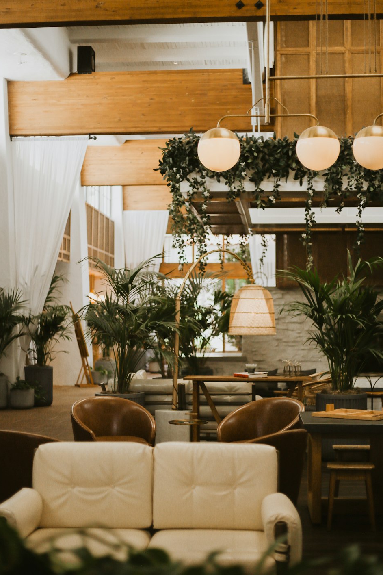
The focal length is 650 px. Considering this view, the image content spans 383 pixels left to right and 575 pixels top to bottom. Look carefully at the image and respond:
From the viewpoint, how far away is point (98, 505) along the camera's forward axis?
10.0ft

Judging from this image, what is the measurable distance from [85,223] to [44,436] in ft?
37.7

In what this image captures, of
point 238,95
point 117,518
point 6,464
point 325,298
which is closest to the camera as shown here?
point 117,518

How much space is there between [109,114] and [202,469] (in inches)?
269

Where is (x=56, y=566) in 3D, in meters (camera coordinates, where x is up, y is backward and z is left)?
(-0.37, -0.86, 0.18)

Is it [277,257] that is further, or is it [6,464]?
[277,257]

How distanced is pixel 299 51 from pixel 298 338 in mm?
5239

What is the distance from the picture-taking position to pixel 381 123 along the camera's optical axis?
22.9 feet

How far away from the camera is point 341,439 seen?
14.1 ft

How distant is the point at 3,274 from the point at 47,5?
5554mm

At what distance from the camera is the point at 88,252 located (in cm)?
1525

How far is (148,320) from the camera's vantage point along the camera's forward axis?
6.43 metres

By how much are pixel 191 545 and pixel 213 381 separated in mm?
3932

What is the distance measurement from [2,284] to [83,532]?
31.4ft

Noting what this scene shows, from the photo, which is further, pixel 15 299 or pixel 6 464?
pixel 15 299

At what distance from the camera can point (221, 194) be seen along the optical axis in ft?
22.5

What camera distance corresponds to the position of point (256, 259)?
12801mm

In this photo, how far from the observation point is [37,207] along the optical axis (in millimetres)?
10181

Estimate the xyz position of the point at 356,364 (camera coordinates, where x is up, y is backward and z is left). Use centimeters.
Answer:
(-66, -555, -142)

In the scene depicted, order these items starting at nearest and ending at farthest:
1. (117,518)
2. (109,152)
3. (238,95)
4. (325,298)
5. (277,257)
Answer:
(117,518)
(325,298)
(238,95)
(277,257)
(109,152)

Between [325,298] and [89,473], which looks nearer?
[89,473]

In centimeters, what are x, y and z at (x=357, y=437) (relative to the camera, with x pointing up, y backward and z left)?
(-101, -440, -113)

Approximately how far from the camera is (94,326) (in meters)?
6.52
